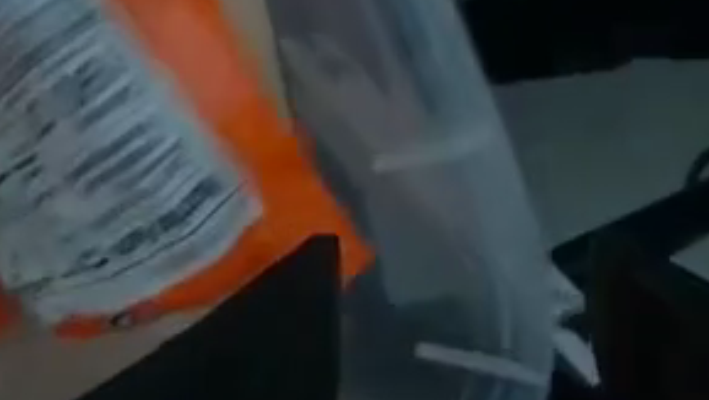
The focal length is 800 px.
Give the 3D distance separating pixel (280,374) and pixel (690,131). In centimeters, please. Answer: Straight line: 170.0 centimeters.
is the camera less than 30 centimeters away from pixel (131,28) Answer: Yes.
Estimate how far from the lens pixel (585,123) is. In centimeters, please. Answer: The camera is 145.3 centimeters from pixel (585,123).
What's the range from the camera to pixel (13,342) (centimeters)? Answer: Looks like 23.5 centimeters.
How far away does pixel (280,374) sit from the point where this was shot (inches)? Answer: 2.9 inches, roughly.
